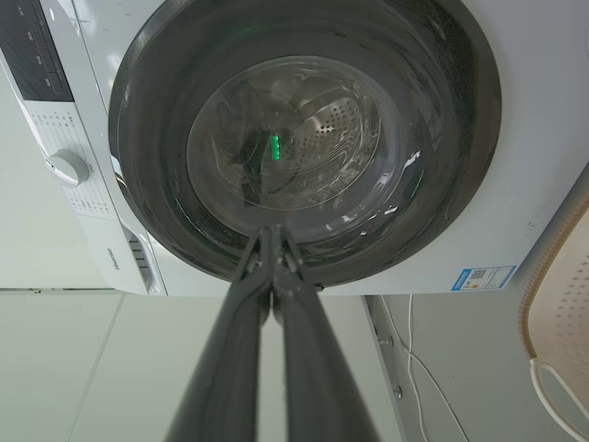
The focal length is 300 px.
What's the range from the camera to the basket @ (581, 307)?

45.7 cm from the camera.

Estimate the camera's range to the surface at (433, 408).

Depth: 101.2 cm.

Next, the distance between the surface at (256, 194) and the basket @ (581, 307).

My estimate is 51.1 cm.

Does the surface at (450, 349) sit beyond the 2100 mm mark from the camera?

no

